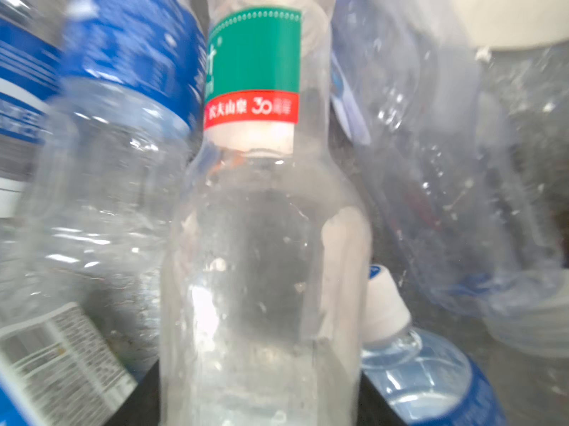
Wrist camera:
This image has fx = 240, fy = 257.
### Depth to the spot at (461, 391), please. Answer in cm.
Roughly 9.0 cm

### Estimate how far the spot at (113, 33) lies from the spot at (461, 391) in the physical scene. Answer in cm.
Roughly 17.8 cm

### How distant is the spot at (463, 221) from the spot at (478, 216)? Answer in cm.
Roughly 0.5 cm

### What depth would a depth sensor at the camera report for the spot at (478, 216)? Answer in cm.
Roughly 10.3 cm

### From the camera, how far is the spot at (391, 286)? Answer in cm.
Roughly 10.3 cm

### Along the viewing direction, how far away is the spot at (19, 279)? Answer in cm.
Roughly 14.1 cm

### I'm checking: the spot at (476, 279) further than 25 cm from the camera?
No

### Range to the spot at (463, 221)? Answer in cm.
Roughly 10.6 cm

